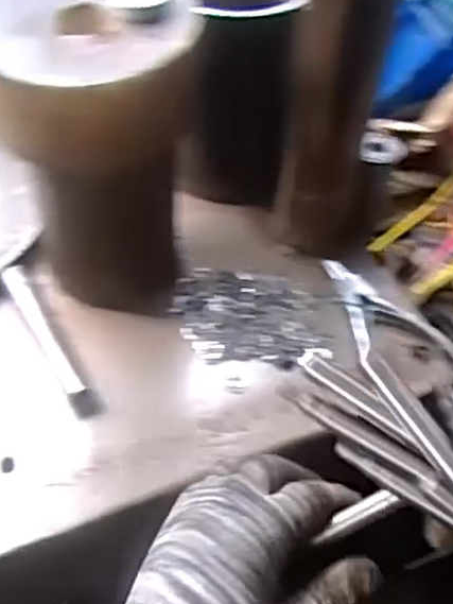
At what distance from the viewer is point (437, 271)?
29.00 inches

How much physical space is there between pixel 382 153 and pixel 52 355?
313 mm

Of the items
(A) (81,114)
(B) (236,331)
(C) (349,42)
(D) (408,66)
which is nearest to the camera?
(A) (81,114)

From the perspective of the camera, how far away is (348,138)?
59.9 centimetres

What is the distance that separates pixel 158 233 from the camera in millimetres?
609

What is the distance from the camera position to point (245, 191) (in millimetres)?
655

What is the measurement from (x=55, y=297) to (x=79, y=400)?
107 millimetres

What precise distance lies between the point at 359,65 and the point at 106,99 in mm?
194

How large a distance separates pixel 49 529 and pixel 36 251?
23.8cm

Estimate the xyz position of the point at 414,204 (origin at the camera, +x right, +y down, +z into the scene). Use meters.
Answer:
(0.202, -0.105, 0.851)

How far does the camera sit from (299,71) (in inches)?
22.35

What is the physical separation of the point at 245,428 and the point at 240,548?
0.200 meters

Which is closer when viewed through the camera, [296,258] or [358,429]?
[358,429]

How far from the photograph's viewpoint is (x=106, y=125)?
0.471m

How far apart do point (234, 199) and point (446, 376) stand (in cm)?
22.6

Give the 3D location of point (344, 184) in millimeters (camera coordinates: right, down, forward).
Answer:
(94, -95, 630)

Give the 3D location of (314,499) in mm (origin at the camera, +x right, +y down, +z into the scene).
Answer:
(43, 98, 376)

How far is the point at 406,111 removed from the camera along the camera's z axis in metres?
0.871

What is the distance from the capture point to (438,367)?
59.5 centimetres

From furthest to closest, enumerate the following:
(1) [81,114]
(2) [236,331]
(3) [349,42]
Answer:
(2) [236,331]
(3) [349,42]
(1) [81,114]

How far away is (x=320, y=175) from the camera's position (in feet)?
2.016

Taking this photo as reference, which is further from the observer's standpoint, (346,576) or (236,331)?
(236,331)

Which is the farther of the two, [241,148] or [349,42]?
[241,148]
